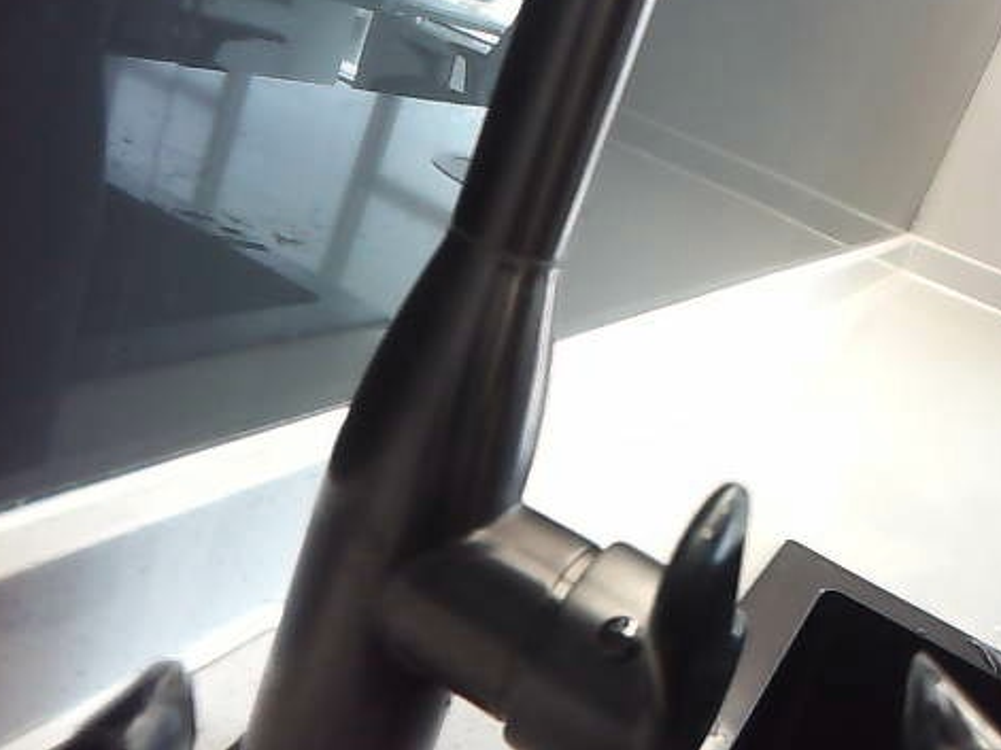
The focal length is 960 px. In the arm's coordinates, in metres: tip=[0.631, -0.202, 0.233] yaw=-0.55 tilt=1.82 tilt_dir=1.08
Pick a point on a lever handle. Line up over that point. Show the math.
Lever handle: pixel (696, 598)
Spot straight below the gripper: below the image
Error right in the image ~ 0.017 m
Error up in the image ~ 0.024 m
Image right, in the arm's axes = (cos(yaw), sin(yaw)) = (cos(-0.55), sin(-0.55)) = (0.853, -0.523)
Image up, in the arm's axes = (-sin(yaw), cos(yaw)) = (0.523, 0.853)
Move = error right * image right + error up * image up = 0.017 * (0.853, -0.523) + 0.024 * (0.523, 0.853) = (0.027, 0.012) m
New position = tip + move = (0.631, -0.202) + (0.027, 0.012) = (0.658, -0.190) m
Length of the move = sqrt(0.027**2 + 0.012**2) = 0.030 m
Already lined up (within 0.02 m)? 0.030 >= 0.02, so no
